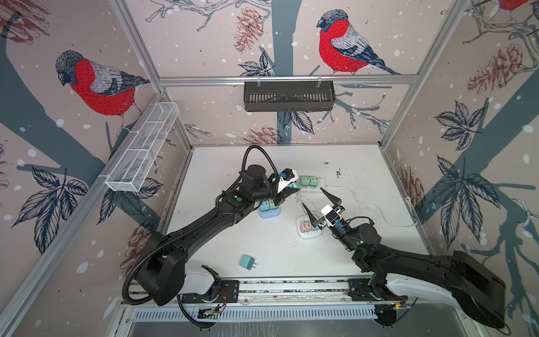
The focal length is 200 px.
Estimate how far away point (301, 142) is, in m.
1.262
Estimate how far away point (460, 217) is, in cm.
73.6
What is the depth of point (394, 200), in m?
0.996
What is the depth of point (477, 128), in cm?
64.9
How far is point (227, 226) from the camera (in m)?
0.562
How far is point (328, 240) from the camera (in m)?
0.873
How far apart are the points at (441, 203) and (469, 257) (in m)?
0.433
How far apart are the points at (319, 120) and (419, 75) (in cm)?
49.1
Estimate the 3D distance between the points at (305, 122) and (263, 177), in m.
0.649
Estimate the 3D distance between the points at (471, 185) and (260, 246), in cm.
79.3
